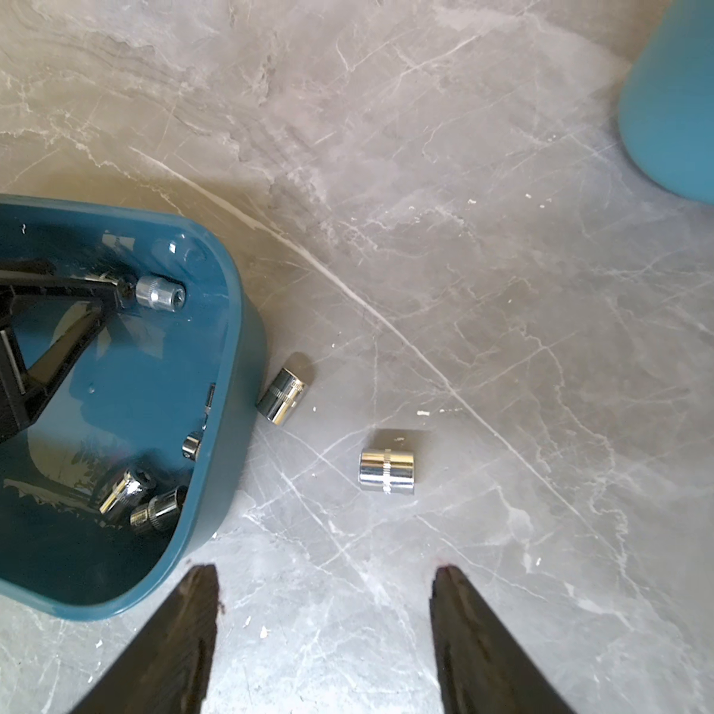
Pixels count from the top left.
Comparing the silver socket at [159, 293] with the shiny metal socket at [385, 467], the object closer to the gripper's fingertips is the shiny metal socket.
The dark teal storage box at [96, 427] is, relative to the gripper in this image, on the left.
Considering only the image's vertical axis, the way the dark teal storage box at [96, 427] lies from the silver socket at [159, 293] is down.
